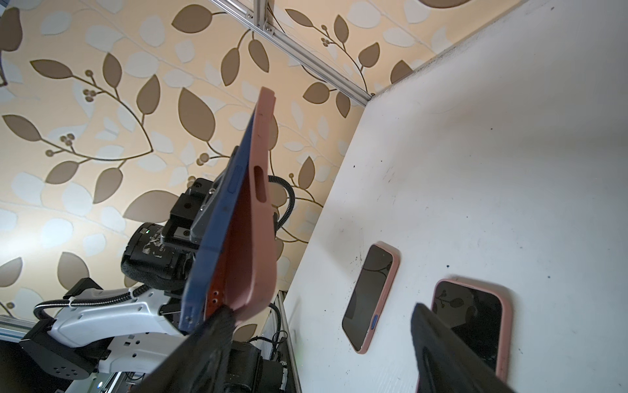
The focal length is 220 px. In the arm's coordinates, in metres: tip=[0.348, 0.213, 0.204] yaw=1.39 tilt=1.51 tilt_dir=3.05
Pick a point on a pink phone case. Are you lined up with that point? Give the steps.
Pink phone case: pixel (387, 247)
Going straight down, the gripper lands at: (319, 316)
Offset right in the picture ≈ -0.095 m (measured parallel to the ground, though from here the point appears right of the landing spot)
Offset up in the picture ≈ 0.213 m
Picture right, in the arm's axes = (cos(yaw), sin(yaw)) = (cos(1.39), sin(1.39)) = (0.180, 0.984)
Picture up, in the arm's axes = (-sin(yaw), cos(yaw)) = (-0.984, 0.180)
Move = offset right × picture right + offset up × picture up = -0.095 × (0.180, 0.984) + 0.213 × (-0.984, 0.180) = (-0.227, -0.055) m
New position = tip + move = (0.348, 0.213) + (-0.227, -0.055) = (0.121, 0.158) m
Length of the move = √((-0.227)² + (-0.055)²) = 0.234 m
Lined up (within 0.02 m)? 0.234 ≥ 0.02, so no
